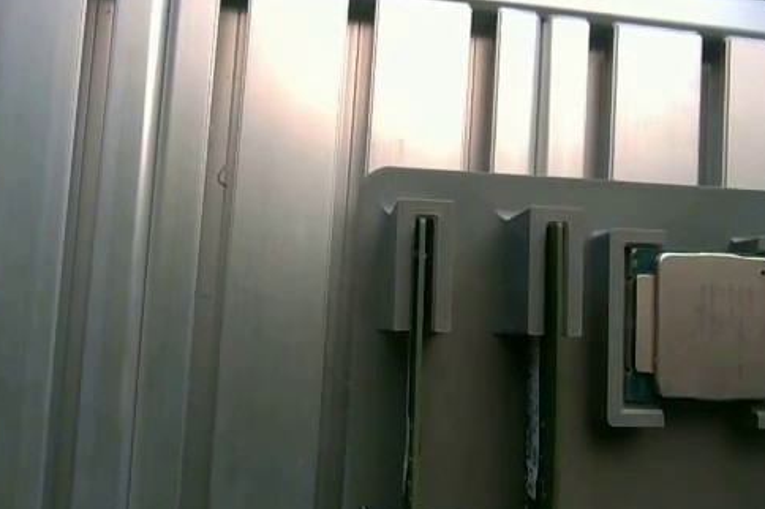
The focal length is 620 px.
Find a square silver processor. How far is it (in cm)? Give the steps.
Pixel: (716, 305)
Edges: (716, 255), (716, 400)
Size in pixels = 400 - 255 = 145 px
Actual size ≈ 4.3 cm
Depth = focal length · actual size / size in pixels = 620 · 4.3 / 145 = 18.4 cm
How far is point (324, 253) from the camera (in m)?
0.191
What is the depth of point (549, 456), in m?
0.166
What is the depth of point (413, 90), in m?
0.197
